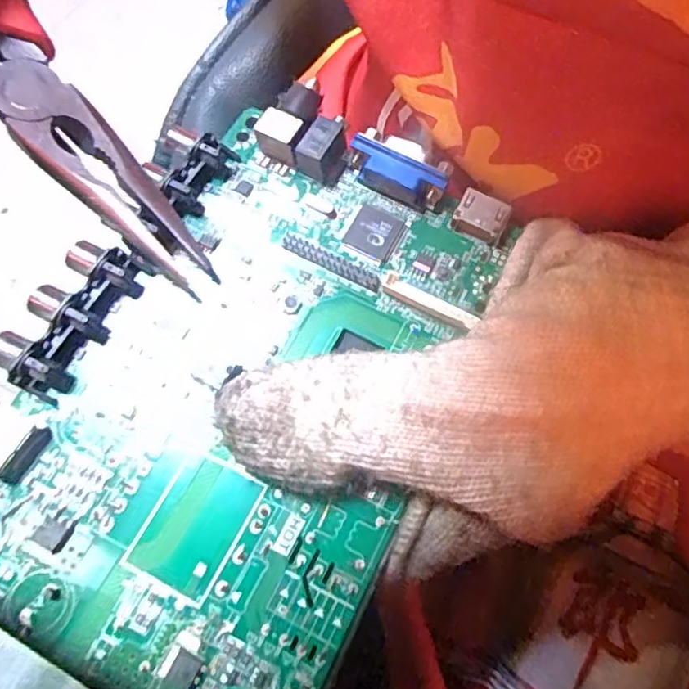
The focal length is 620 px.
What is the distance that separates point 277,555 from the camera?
0.16m

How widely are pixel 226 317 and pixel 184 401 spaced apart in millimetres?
23

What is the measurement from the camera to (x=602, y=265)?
14.1 centimetres

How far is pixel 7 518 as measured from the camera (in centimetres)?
16.2

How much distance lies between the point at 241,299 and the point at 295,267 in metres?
0.02

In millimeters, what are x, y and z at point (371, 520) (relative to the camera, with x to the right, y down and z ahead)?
(8, 40, 156)

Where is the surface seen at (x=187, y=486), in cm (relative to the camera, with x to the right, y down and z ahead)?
(-3.6, 3.2, 16.2)

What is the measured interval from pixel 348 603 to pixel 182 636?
36 mm

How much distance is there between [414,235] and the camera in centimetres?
17.8

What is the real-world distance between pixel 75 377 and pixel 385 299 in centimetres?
8.1

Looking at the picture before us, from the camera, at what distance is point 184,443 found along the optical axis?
165mm

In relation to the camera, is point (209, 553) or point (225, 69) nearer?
point (209, 553)

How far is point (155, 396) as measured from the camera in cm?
16.8

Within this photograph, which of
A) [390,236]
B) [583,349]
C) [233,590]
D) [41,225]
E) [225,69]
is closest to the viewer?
[583,349]

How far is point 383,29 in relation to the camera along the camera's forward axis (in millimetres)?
164

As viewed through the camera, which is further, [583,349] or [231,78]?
[231,78]

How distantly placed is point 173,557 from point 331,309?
68 millimetres

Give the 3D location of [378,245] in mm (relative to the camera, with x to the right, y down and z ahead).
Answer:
(11, -29, 176)

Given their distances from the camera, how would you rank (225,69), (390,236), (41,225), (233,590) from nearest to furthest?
(233,590) < (390,236) < (225,69) < (41,225)

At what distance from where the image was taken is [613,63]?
0.12 metres

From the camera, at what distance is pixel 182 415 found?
167mm

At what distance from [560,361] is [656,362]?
0.02 metres

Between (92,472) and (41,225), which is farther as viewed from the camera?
(41,225)
